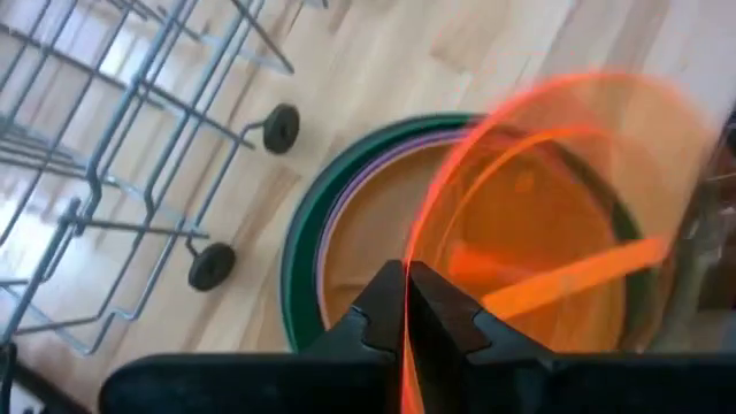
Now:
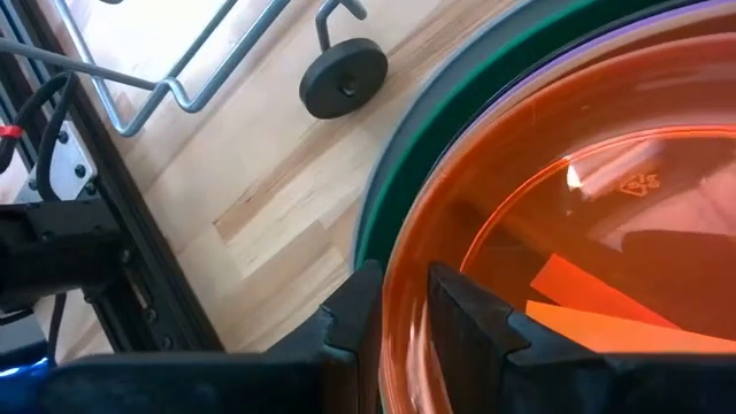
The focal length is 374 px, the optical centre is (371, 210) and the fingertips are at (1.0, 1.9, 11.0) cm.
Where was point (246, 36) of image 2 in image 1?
[156, 268]
